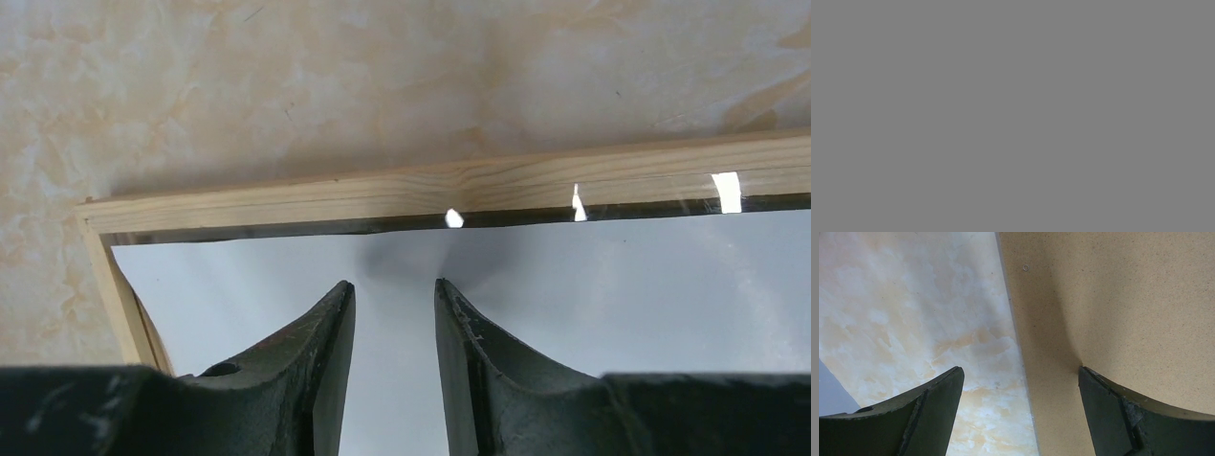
Does the brown backing board seen at [1122, 302] appear on the right-hand side relative to the gripper? (Y/N)
=> Y.
distance from camera to the brown backing board seen at [1122, 302], in cm? Digits only.
=> 12.6
